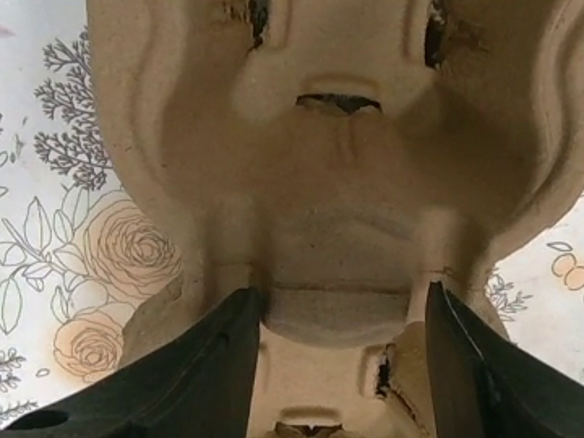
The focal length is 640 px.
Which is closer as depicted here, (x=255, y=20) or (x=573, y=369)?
(x=255, y=20)

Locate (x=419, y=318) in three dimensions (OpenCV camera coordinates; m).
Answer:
(0.031, 0.024, 0.151)

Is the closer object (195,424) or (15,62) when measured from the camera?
(195,424)

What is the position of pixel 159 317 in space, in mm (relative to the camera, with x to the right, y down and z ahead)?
(-30, 22, 149)

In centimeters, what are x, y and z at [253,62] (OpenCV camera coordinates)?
(-0.9, -3.9, 16.1)

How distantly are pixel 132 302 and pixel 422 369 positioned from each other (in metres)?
0.096

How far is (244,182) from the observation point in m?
0.146

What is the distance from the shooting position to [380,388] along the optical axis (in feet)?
0.672

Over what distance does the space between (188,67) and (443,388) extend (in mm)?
80

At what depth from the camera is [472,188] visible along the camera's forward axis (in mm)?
147

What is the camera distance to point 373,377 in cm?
20.3

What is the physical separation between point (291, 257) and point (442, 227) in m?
0.035

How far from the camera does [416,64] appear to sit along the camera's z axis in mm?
163

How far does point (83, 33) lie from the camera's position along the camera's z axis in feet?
0.595

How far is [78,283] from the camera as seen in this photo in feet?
0.691

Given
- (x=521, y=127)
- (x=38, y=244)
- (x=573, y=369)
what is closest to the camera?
(x=521, y=127)

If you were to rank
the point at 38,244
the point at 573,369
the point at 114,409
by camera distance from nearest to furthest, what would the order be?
the point at 114,409, the point at 38,244, the point at 573,369

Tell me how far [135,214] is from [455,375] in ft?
0.415

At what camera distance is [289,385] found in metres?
0.204

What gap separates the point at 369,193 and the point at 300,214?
16 millimetres

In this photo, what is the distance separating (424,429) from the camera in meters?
0.189

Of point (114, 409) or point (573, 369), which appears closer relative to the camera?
point (114, 409)

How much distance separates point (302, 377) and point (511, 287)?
0.079 m
